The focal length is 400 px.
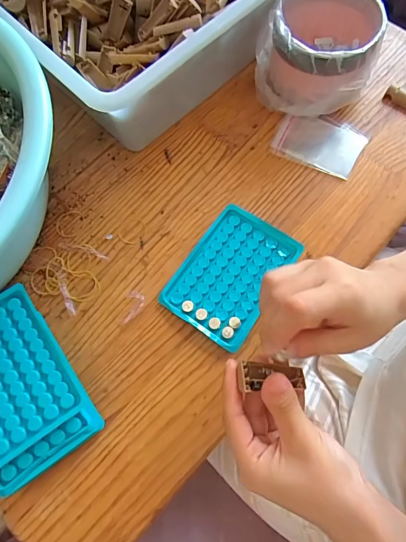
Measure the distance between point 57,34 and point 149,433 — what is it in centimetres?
40.6

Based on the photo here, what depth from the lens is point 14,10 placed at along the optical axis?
401mm

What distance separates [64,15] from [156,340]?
34.6 centimetres

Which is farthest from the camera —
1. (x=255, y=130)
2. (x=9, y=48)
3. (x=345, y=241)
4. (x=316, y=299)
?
(x=255, y=130)

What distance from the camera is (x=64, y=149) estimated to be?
466 mm

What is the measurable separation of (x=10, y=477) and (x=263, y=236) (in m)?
0.316

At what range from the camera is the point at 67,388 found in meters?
0.348

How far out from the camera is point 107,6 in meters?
0.426

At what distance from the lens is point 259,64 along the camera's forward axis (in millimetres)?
462

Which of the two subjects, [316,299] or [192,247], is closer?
[316,299]

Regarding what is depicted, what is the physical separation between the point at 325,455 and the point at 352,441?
0.122m

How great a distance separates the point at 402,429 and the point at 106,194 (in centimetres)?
36.8

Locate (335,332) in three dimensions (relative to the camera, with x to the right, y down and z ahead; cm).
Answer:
(8.9, 4.0, 26.2)

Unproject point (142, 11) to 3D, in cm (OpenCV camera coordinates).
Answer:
(-6.4, -27.9, 42.1)

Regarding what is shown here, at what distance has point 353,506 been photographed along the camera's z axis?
9.27 inches

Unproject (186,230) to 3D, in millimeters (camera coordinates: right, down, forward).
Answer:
(-17, -44, 430)

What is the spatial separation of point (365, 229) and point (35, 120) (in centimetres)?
33.7

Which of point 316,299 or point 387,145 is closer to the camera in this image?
point 316,299

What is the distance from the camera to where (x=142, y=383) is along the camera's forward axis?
381 millimetres

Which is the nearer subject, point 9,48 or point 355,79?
point 9,48

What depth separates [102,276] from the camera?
0.416 m

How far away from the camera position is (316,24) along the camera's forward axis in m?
0.465

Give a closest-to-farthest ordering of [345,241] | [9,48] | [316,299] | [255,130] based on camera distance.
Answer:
[316,299] < [9,48] < [345,241] < [255,130]
